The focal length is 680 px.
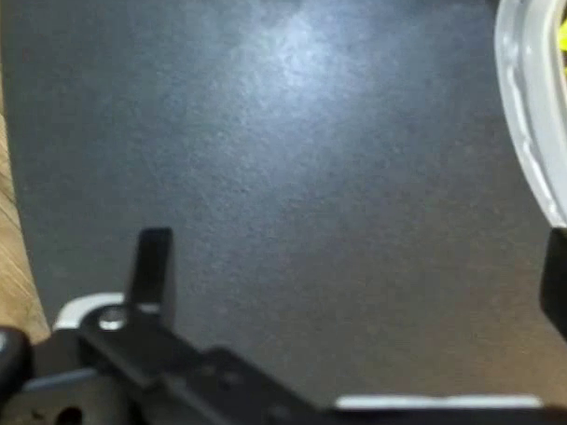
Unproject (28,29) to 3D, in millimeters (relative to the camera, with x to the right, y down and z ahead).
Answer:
(-101, -73, 262)

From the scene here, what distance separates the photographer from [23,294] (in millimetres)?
1429

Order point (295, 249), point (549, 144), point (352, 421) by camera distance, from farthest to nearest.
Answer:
point (295, 249) > point (549, 144) > point (352, 421)

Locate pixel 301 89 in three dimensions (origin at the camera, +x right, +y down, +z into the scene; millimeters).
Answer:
(7, -48, 265)

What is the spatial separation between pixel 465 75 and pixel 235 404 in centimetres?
19.6

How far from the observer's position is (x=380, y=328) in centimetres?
32.2

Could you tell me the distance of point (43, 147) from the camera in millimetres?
291

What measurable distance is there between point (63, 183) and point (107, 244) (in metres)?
0.036

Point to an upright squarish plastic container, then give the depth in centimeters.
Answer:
(524, 40), 21.1 centimeters

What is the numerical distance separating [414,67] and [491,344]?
0.453 ft

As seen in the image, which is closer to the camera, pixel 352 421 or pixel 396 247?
pixel 352 421

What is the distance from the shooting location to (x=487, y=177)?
0.275 meters

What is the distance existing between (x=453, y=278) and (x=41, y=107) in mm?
191

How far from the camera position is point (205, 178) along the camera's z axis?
29.1 centimetres

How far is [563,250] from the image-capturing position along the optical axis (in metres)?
0.156

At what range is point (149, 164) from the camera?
29.0cm

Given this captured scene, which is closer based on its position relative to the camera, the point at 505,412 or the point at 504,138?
the point at 505,412

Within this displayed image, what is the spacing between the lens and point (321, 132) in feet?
0.898
